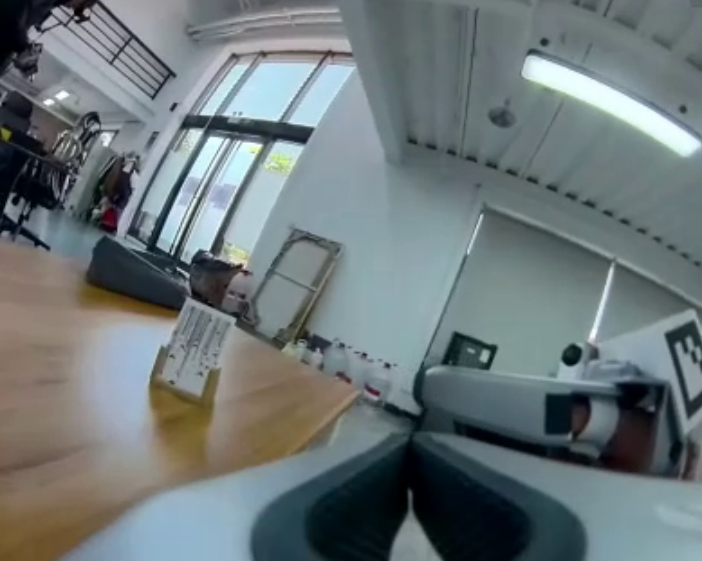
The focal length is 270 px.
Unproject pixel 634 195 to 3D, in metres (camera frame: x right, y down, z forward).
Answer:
(2.557, -0.867, 1.680)

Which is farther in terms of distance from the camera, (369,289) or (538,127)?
(369,289)

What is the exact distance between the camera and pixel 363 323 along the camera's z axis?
106.20 inches

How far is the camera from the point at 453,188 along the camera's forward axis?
8.955ft

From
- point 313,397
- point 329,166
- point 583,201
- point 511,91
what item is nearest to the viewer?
point 313,397

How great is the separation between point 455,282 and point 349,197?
148.0 centimetres

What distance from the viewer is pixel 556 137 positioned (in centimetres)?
171.3

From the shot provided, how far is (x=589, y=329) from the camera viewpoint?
2.21 m

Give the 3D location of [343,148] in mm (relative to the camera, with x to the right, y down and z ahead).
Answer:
(-117, -1572, 3149)

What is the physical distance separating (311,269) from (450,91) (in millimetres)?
2066

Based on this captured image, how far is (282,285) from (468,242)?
6.440 feet

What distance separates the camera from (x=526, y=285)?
247.3 centimetres

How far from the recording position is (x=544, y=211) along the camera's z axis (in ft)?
7.84

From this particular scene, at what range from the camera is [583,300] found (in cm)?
227.7

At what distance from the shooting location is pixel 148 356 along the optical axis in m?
0.41

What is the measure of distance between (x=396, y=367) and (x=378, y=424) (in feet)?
1.96

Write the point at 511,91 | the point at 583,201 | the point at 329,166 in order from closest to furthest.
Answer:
the point at 511,91 < the point at 583,201 < the point at 329,166

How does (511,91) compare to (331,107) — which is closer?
(511,91)

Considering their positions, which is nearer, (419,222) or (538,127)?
(538,127)

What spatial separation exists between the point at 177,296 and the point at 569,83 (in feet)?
6.55

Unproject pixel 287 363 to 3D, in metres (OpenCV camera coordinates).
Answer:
(-0.190, 0.242, 0.788)

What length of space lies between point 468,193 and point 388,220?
2.963ft

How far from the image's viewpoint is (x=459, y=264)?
258.8 cm
